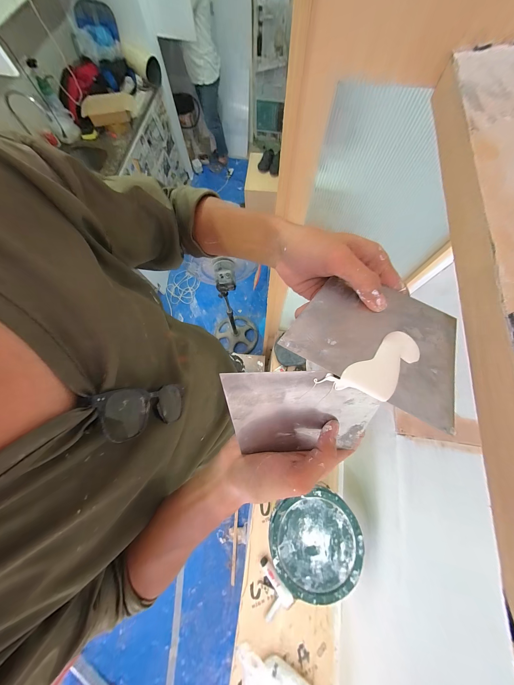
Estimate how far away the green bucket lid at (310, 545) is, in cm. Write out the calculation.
Opposite edges: (317, 485), (317, 605)
Physical size ≈ 39.3 cm
Apparent size = 605 − 485 = 120 px
Focal length ≈ 220 px
Distance from the camera = focal length × physical size ÷ apparent size = 220 × 39.3 ÷ 120 = 72.0 cm
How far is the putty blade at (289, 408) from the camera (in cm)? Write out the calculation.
Opposite edges: (228, 412), (380, 404)
Physical size ≈ 13.2 cm
Apparent size = √((380 − 228)² + (412 − 404)²) = 152 px
Distance from the camera = focal length × physical size ÷ apparent size = 220 × 13.2 ÷ 152 = 19.1 cm
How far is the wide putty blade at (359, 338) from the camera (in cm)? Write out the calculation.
Opposite edges: (280, 338), (454, 427)
Physical size ≈ 16.4 cm
Apparent size = √((454 − 280)² + (427 − 338)²) = 195 px
Distance from the camera = focal length × physical size ÷ apparent size = 220 × 16.4 ÷ 195 = 18.5 cm
